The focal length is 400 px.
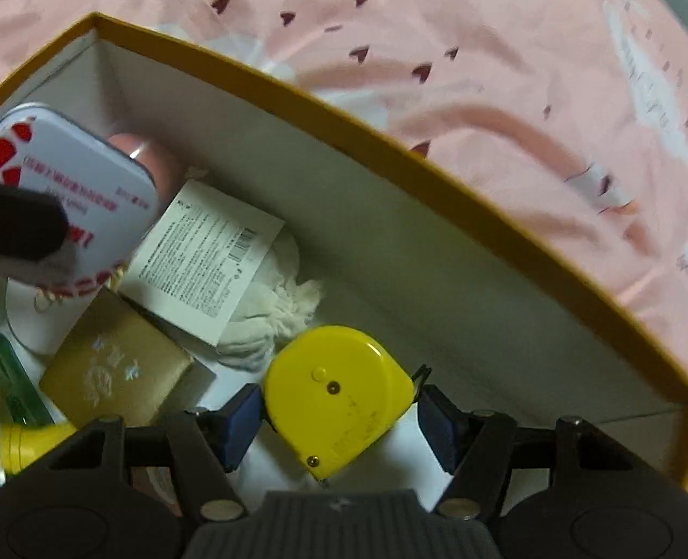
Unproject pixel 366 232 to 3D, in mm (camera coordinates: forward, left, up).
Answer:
(157, -9, 18)

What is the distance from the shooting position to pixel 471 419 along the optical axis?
97 millimetres

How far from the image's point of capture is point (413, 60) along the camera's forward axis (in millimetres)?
218

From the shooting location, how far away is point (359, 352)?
13.2 cm

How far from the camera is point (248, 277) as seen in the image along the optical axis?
178 mm

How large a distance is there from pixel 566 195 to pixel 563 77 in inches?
7.54

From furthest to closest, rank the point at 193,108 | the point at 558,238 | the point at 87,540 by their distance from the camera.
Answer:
the point at 558,238
the point at 193,108
the point at 87,540

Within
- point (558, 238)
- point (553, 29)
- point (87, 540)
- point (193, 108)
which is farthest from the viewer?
point (553, 29)

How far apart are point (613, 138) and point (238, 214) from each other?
0.34 meters

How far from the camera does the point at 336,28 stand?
252 mm

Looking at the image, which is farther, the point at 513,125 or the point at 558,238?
the point at 513,125

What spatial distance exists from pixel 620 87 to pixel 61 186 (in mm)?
463

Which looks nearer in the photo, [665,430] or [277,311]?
[665,430]

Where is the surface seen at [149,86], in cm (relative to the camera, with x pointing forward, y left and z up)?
(16.7, 9.6, 9.7)

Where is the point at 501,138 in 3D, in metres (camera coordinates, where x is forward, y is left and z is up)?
(0.210, -0.090, 0.081)

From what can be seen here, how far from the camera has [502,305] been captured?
0.13m

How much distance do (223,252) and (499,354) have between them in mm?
131

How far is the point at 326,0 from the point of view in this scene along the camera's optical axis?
24.6cm

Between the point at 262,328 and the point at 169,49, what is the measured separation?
0.421 ft

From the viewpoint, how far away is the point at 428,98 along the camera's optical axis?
0.663 feet

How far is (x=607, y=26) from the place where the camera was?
30.9 cm

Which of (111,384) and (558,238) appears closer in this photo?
(111,384)

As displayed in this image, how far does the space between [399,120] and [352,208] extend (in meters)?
0.08
